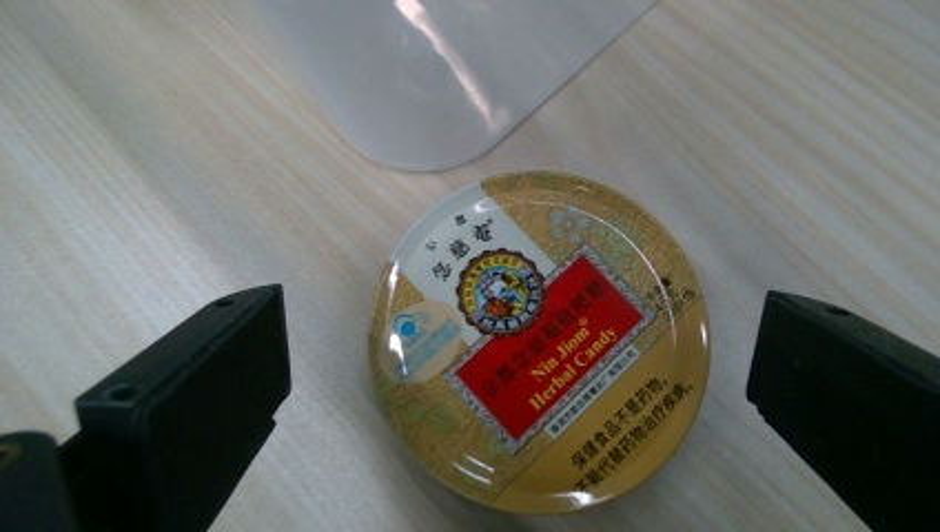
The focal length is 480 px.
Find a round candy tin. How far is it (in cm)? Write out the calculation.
Position in the image: (539, 335)
Endpoints: (371, 342), (706, 342)
Apparent span = 706 − 371 = 335 px
Real span ≈ 6.8 cm
Distance from the camera = focal length × real span / apparent span = 480 × 6.8 / 335 = 9.7 cm
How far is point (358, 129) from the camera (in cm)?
13.2
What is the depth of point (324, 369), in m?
0.12
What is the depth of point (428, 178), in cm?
13.0
